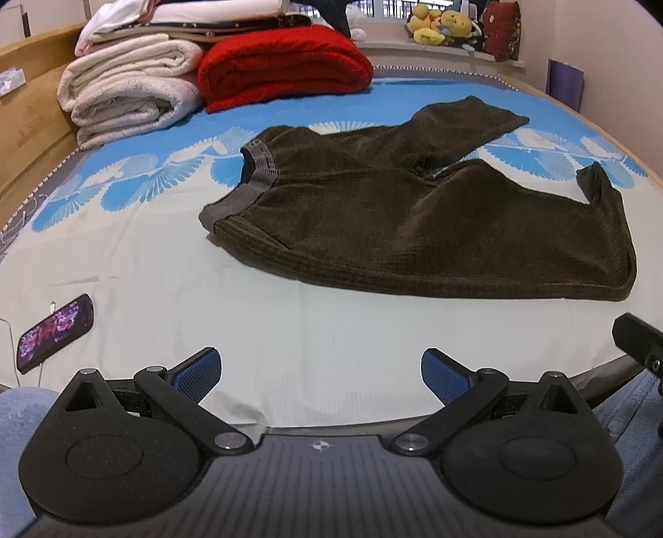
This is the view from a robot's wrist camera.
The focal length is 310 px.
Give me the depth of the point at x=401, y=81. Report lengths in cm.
99.5 cm
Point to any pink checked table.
not in the image
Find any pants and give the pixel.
x=414, y=219
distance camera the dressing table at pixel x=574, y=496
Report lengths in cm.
not in the image
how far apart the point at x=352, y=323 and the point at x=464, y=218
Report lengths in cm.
21.6 cm
